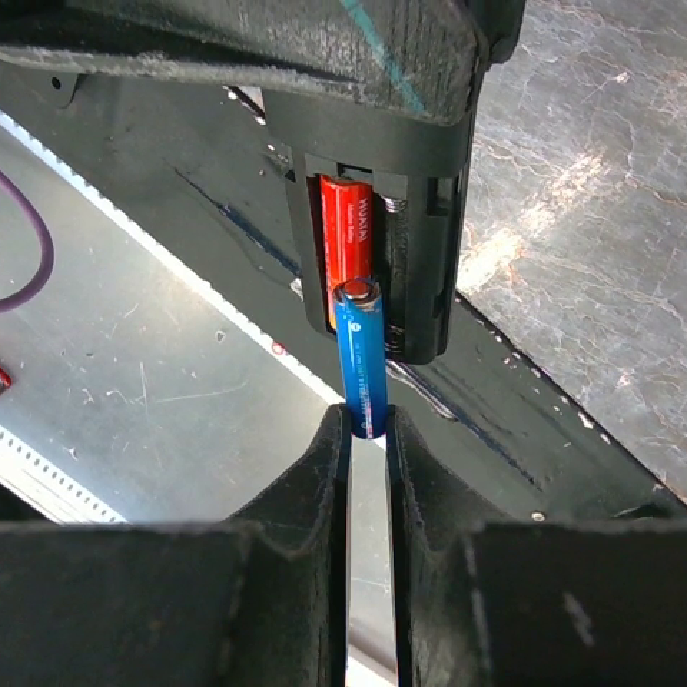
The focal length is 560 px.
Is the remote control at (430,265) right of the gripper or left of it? Compared with the jaws, the remote control at (430,265) is off to the right.
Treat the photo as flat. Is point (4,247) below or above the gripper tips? Point (4,247) appears above the gripper tips in the photo.
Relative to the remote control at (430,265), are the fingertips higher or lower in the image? In the image, the fingertips appear lower than the remote control at (430,265).
